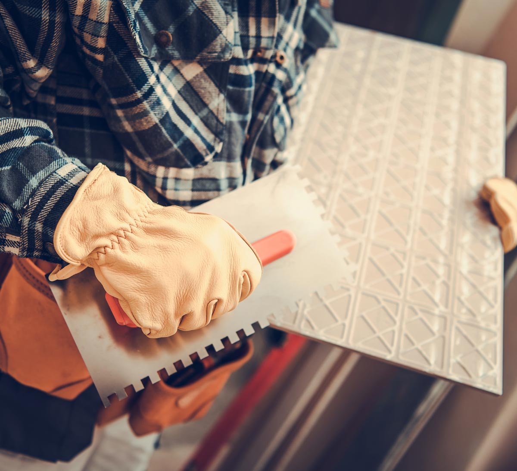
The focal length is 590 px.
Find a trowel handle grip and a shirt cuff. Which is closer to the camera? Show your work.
Trowel handle grip: pixel (261, 247), depth ≈ 58.2 cm
Shirt cuff: pixel (49, 209), depth ≈ 51.6 cm
Depths: 51.6 < 58.2
Answer: shirt cuff
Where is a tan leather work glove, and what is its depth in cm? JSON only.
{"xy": [155, 255], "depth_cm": 52.6}
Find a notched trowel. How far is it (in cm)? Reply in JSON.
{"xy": [268, 299], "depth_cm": 58.9}
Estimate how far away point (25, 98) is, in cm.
57.1
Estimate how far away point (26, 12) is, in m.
0.515
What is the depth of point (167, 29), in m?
0.563
